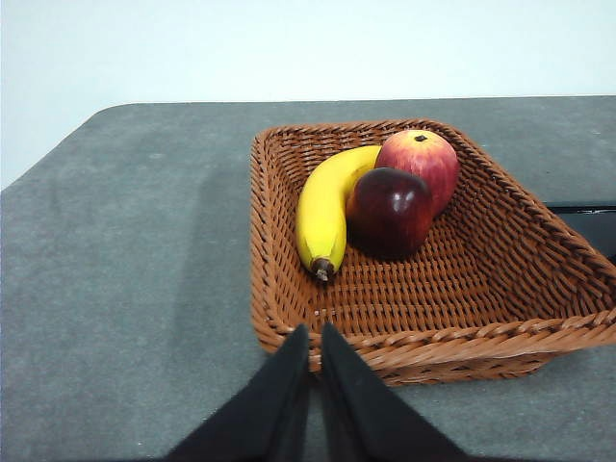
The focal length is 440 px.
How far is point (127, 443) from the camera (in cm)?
21.8
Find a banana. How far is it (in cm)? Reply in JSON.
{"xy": [328, 187], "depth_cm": 34.2}
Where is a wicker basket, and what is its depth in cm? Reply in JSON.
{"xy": [505, 291], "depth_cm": 29.0}
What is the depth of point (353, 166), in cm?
37.7
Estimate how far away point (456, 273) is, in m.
0.316
